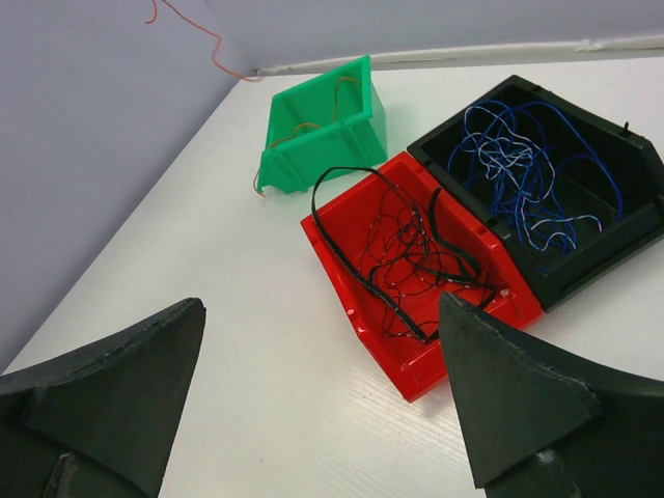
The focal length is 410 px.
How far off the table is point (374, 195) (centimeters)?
6.2 centimeters
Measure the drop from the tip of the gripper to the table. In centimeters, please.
21.5 centimeters
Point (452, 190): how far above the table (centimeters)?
8.1 centimeters
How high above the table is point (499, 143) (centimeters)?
4.8 centimeters
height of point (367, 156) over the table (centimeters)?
2.2 centimeters
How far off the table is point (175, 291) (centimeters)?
0.0 centimeters
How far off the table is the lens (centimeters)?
33.1 centimeters
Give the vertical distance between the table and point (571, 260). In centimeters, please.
4.5 centimeters
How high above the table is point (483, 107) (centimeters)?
7.5 centimeters
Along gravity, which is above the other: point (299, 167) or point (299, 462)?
point (299, 167)
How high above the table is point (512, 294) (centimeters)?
4.8 centimeters
